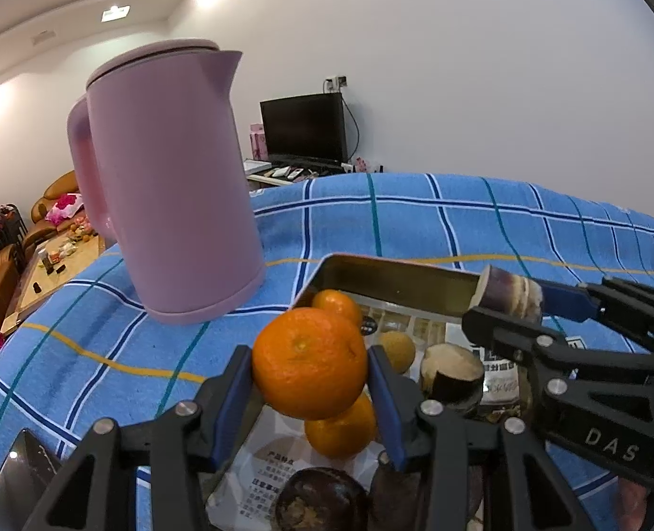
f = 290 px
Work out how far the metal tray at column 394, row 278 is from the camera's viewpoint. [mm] 211
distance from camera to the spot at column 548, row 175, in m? 0.978
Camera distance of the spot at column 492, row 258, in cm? 26.9
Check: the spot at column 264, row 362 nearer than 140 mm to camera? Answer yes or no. yes
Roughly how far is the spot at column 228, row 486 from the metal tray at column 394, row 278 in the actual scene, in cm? 17.6
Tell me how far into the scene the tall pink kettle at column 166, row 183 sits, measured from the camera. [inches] 6.9
